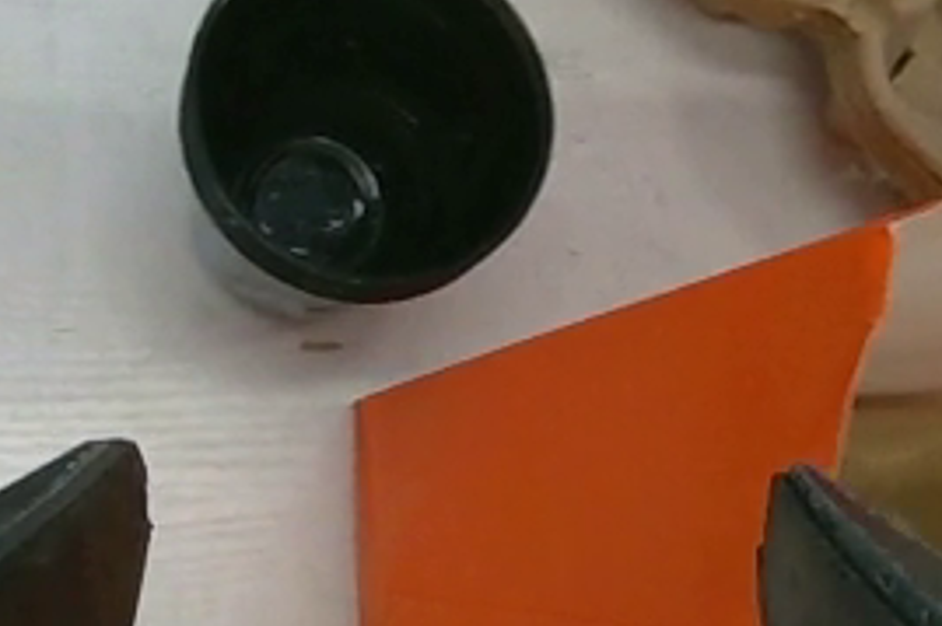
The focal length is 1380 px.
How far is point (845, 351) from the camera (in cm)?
17.4
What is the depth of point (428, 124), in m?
0.386
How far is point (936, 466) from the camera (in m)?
0.427
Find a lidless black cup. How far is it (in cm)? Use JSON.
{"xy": [365, 92], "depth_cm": 39.3}
